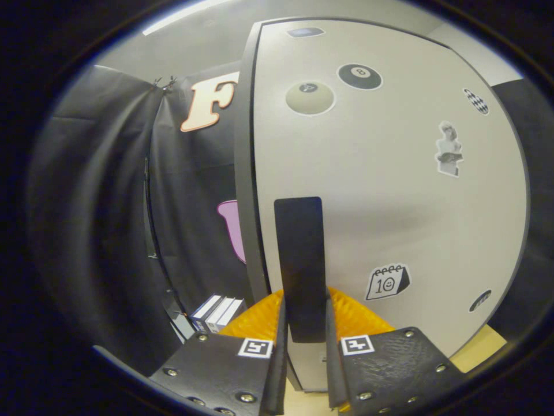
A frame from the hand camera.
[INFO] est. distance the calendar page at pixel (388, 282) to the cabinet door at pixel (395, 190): 0.095 m.
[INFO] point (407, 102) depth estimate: 0.125 m.
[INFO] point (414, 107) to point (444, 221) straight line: 0.134 m.
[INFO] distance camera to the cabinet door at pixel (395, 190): 0.133 m.
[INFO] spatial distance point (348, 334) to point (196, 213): 0.675 m.
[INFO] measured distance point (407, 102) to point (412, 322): 0.274 m.
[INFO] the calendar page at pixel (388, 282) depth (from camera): 0.137 m.
